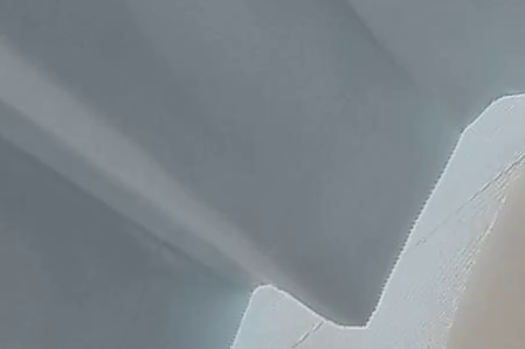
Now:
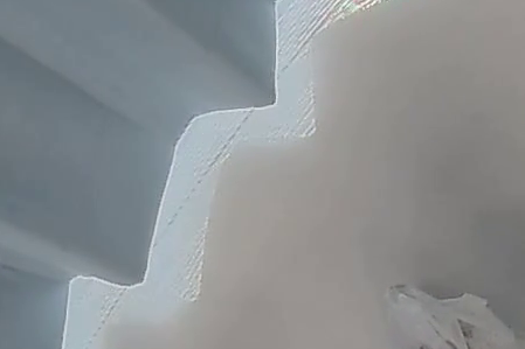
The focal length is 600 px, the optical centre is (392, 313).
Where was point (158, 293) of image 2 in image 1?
[380, 344]
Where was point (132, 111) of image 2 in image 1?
[412, 61]
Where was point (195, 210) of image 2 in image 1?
[465, 236]
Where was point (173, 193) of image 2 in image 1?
[435, 202]
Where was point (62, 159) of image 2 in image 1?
[290, 101]
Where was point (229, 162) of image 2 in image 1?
out of view
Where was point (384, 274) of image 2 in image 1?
out of view
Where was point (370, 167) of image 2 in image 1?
out of view
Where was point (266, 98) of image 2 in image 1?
out of view
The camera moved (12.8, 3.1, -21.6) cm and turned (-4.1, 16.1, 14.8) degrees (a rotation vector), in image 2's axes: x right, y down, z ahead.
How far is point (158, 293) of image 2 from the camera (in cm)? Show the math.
Match in image 1: (380, 344)
Lens distortion: too large to triangulate
Estimated depth ~ 62.7 cm
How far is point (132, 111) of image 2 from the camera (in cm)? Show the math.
Match in image 1: (412, 61)
Lens distortion: too large to triangulate
Estimated depth ~ 55.2 cm
